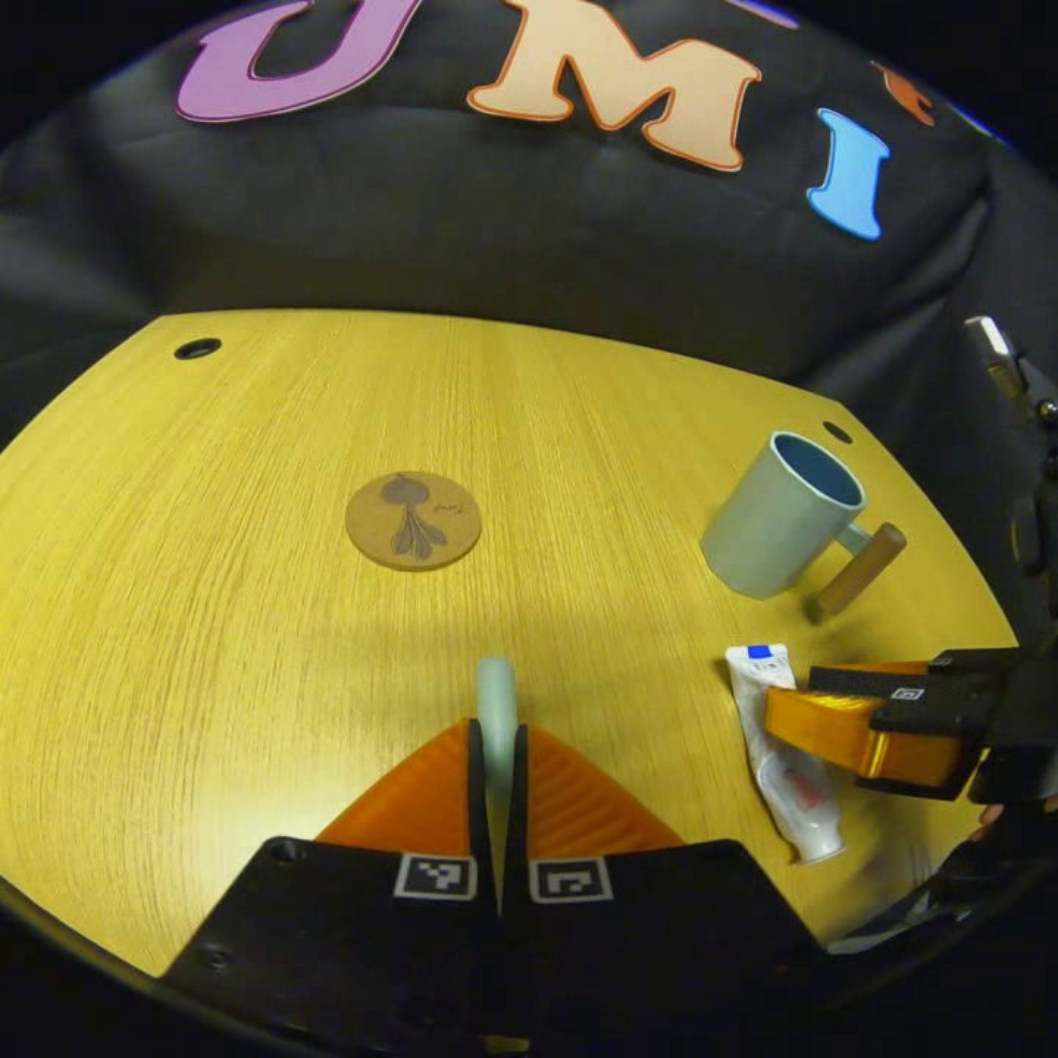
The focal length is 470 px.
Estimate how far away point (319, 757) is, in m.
0.17
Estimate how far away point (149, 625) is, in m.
0.19
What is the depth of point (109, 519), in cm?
22.5
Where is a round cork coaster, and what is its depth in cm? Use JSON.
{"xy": [410, 509], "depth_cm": 27.4}
